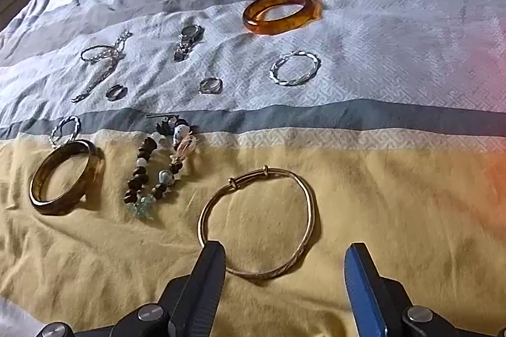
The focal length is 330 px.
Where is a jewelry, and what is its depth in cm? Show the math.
Position in the image: (276, 67)
Endpoints: (270, 77), (320, 60)
Apparent size = sqrt((320 - 270)^2 + (77 - 60)^2) = 53 px
Real size: about 4.2 cm
Depth = focal length * real size / apparent size = 330 * 4.2 / 53 = 26.2 cm
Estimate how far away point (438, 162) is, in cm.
18.1
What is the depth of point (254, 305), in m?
0.156
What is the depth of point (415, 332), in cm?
6.9
